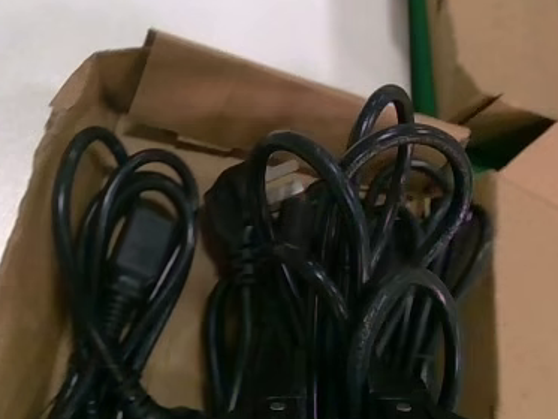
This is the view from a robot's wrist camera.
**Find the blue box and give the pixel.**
I can't tell, because I don't see any blue box.

